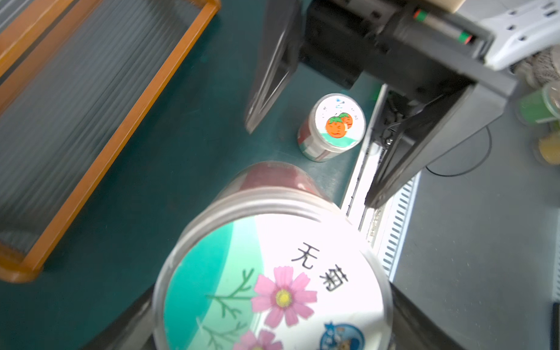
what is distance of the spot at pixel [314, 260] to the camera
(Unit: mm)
Approximately 65 millimetres.

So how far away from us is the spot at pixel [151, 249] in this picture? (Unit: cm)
Looks like 30.5 centimetres.

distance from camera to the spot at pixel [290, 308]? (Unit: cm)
Close to 6.6 centimetres.

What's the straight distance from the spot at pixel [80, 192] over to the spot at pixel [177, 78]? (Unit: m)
approx 0.222 metres

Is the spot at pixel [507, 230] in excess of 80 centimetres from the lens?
No.

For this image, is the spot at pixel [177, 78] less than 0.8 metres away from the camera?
Yes.

